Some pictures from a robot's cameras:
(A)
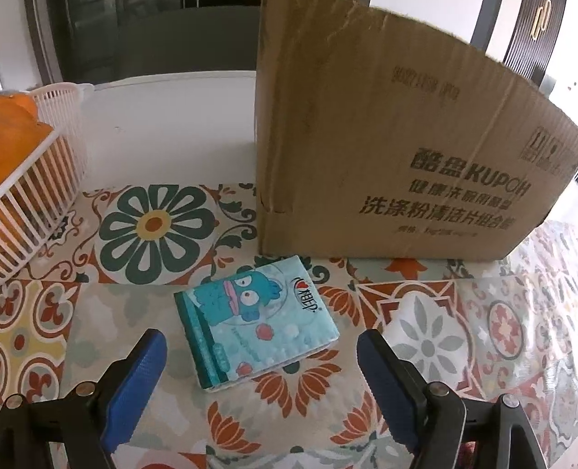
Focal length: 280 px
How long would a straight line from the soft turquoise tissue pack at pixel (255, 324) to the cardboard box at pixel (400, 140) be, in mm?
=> 108 millimetres
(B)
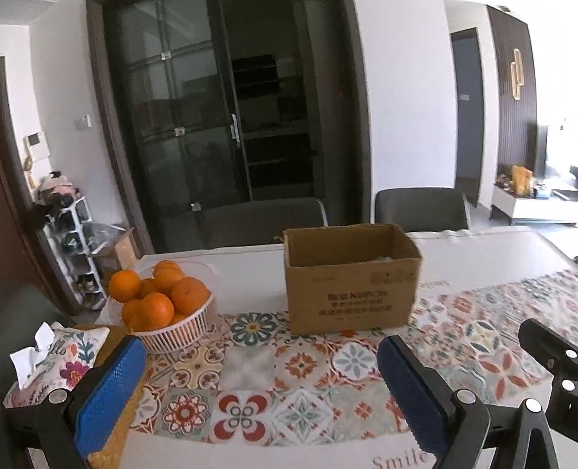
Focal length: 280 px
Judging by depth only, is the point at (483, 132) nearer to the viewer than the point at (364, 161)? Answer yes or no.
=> No
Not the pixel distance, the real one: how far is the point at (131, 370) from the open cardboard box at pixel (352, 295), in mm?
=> 409 millimetres
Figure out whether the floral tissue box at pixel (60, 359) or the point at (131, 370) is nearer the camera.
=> The point at (131, 370)
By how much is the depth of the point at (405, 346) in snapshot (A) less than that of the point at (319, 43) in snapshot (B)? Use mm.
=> 1275 millimetres
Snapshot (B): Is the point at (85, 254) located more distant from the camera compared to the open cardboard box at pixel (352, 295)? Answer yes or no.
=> Yes
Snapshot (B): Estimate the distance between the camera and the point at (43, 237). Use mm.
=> 1375 millimetres
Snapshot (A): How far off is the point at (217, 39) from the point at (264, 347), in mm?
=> 473 millimetres
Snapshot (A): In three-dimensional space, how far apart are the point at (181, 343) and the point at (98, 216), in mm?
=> 130 millimetres
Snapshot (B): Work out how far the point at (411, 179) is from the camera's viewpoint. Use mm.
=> 1599 millimetres
